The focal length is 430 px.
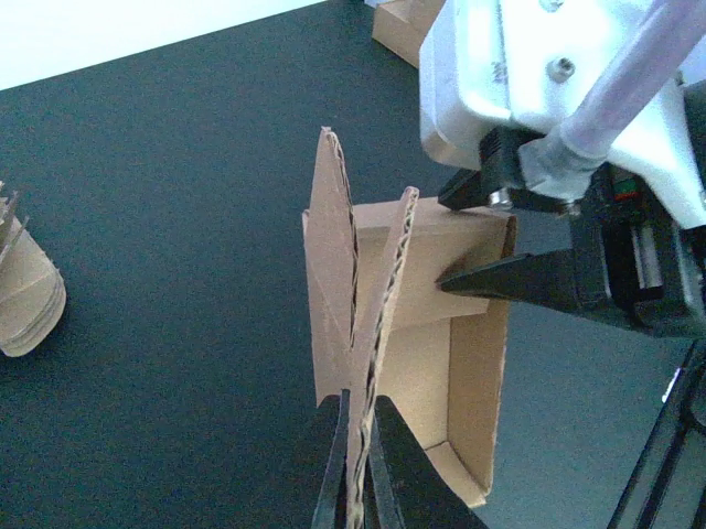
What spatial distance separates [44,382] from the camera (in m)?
0.298

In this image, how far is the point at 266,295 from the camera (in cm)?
36.5

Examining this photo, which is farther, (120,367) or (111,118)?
(111,118)

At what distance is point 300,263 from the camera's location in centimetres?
39.1

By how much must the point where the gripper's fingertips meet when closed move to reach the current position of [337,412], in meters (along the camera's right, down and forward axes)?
(-0.004, -0.006, -0.016)

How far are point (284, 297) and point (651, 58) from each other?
1.051 feet

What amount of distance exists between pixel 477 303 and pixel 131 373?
9.70 inches

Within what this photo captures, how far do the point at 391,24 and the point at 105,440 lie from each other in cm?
63.0

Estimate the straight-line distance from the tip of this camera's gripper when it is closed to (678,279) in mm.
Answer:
90

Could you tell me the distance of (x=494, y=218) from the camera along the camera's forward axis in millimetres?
204

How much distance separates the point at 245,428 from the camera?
0.297 m

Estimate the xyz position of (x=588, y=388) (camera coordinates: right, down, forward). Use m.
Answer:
(0.191, 0.098, 0.350)

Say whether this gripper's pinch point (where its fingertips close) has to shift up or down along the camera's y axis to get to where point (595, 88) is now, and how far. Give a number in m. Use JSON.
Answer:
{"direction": "up", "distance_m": 0.066}

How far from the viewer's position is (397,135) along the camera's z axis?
53.1 centimetres

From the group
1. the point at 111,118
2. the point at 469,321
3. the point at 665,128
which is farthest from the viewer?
the point at 111,118

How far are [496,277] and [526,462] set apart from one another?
204 mm

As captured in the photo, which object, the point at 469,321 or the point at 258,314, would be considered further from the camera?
the point at 258,314

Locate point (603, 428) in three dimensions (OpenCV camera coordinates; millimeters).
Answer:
(192, 124, 331)

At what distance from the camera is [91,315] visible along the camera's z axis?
33.3cm

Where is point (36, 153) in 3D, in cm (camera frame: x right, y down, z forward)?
(-32.1, -11.5, 43.4)

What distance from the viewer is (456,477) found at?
26.7cm

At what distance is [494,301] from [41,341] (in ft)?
1.046

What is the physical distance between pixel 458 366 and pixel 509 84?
0.672 ft

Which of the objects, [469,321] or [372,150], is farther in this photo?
[372,150]

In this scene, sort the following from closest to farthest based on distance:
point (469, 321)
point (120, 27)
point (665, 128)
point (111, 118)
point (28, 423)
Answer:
point (665, 128) < point (469, 321) < point (28, 423) < point (111, 118) < point (120, 27)

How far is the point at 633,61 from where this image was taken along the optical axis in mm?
73

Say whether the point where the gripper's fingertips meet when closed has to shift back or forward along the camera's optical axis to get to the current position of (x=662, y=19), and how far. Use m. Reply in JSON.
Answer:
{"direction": "back", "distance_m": 0.028}
